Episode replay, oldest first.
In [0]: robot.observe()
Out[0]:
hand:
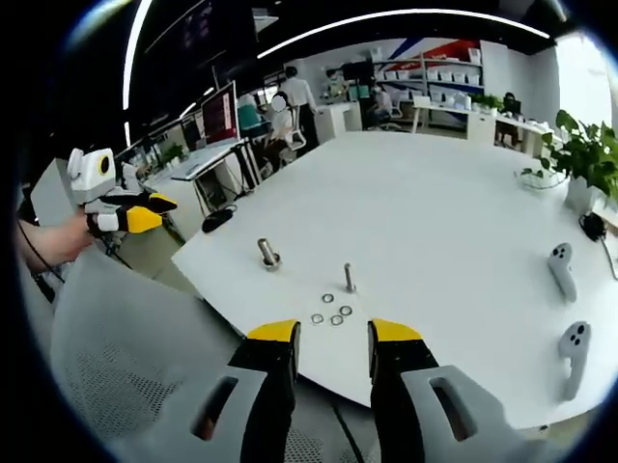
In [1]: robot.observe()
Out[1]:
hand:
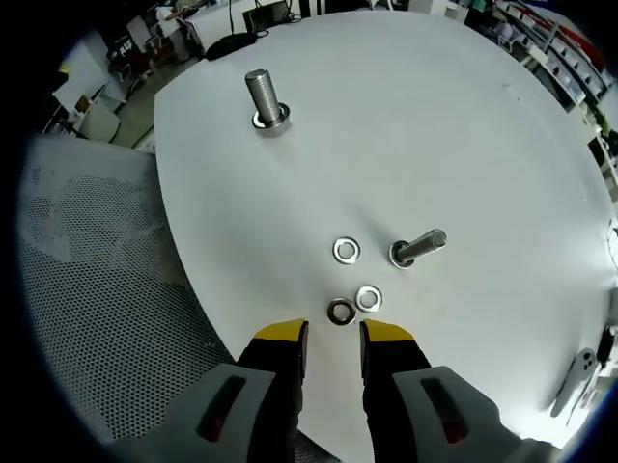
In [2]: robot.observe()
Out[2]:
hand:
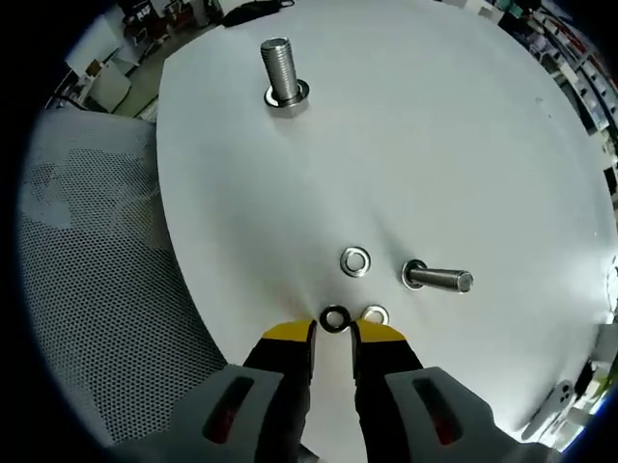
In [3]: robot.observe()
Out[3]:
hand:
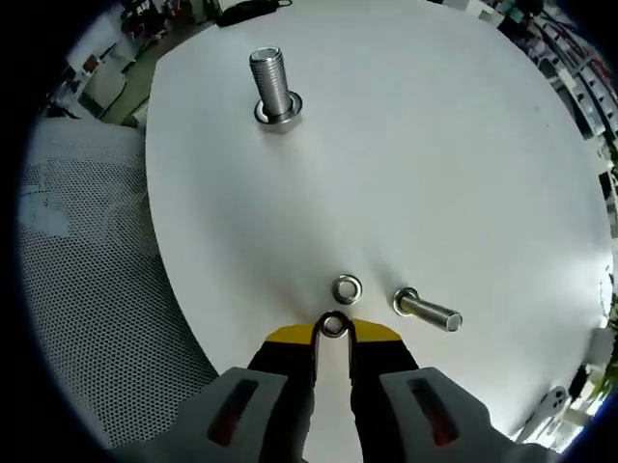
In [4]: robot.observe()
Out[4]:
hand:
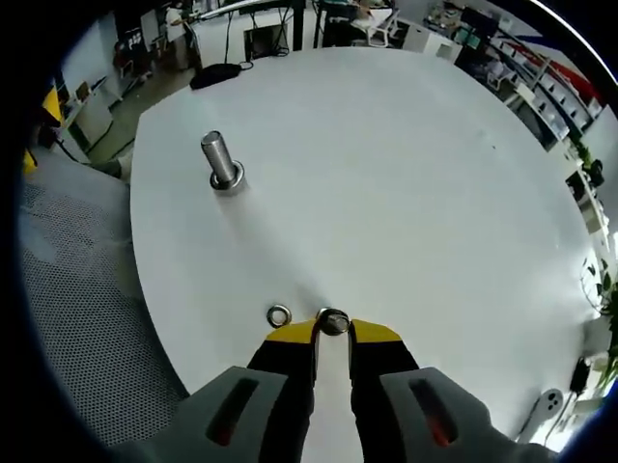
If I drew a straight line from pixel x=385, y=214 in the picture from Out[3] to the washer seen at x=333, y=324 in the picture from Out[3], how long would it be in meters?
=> around 0.080m
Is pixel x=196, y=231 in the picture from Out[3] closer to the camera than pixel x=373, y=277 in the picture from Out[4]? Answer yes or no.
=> yes
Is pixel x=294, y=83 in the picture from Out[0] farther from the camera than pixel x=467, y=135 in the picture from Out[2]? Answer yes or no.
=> yes
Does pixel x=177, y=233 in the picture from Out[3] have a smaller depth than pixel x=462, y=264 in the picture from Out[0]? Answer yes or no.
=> yes
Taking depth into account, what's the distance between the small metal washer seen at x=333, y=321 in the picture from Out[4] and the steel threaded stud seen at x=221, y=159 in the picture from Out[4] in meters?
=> around 0.150m
